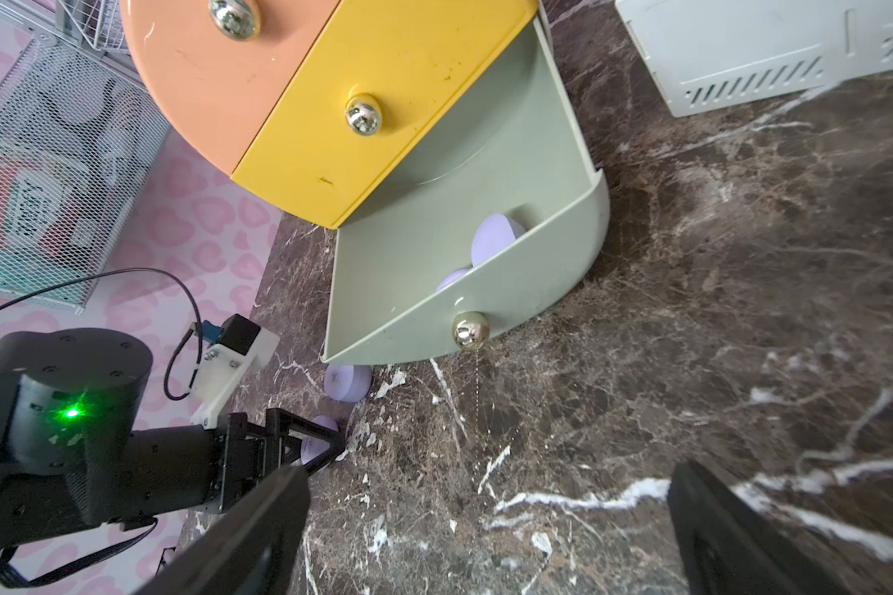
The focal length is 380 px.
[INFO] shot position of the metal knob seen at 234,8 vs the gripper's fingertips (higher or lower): higher
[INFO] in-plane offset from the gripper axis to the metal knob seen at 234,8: left by 5 inches, then up by 4 inches
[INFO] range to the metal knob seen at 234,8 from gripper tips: 9 inches
